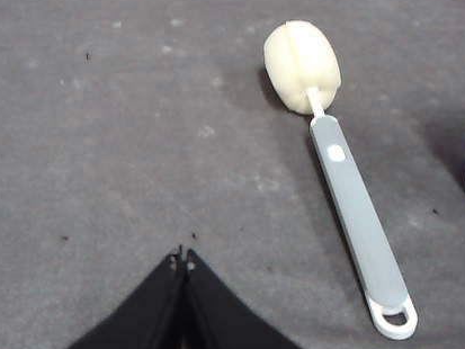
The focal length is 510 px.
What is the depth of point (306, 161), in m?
0.349
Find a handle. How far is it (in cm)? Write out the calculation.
Pixel: (379, 275)
Edge pixels: (344, 233), (378, 220)
Apparent size = √((378 - 344)² + (233 - 220)²) = 36 px
Physical size ≈ 1.9 cm
Depth = focal length · physical size / apparent size = 510 · 1.9 / 36 = 26.9 cm
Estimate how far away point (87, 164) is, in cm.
34.3
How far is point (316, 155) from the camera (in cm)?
35.5
